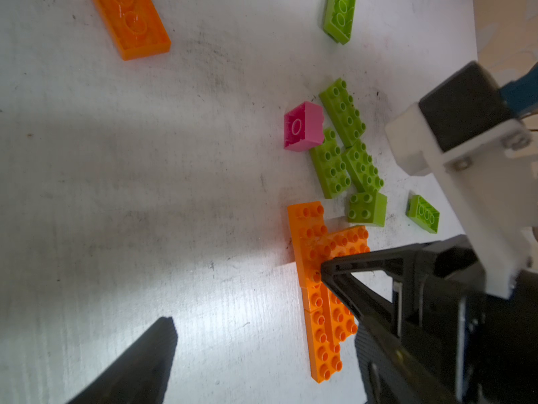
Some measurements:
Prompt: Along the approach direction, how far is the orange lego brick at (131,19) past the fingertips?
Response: 11.3cm

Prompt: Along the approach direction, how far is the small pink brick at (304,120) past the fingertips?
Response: 13.2cm

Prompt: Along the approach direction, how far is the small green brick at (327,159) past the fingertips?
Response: 15.6cm

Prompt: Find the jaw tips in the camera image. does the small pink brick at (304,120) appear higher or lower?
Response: Higher

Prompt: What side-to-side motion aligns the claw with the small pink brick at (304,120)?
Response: 3.2cm to the right

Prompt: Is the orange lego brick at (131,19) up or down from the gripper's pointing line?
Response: Up

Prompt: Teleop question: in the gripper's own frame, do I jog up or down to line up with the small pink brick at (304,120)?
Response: Up

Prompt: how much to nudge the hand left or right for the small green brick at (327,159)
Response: 6.1cm to the right

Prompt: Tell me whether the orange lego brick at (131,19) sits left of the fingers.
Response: Yes

